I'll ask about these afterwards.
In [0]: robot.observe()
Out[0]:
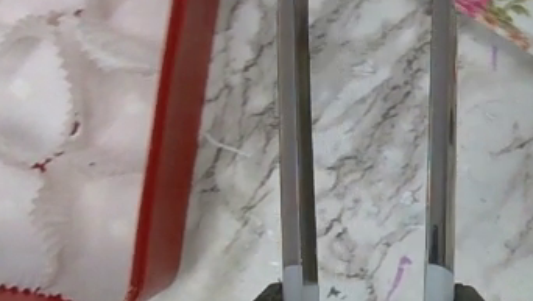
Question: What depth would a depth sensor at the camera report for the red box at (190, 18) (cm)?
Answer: ~31.2 cm

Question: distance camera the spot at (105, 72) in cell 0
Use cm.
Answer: ~33.9 cm

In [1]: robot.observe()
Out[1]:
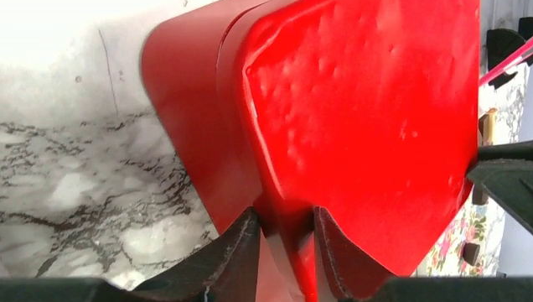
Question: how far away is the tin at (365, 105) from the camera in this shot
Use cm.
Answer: ~15.6 cm

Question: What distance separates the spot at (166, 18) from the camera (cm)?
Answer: ~16.0 cm

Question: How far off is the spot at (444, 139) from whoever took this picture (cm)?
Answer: ~21.6 cm

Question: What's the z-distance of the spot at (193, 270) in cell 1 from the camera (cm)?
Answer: ~8.5 cm

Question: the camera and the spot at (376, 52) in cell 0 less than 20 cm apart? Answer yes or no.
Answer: no

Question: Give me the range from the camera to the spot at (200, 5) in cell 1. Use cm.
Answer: ~16.9 cm

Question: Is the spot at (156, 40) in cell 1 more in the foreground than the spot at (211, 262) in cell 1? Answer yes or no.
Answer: no

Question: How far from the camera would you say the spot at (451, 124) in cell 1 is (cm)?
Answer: ~22.0 cm

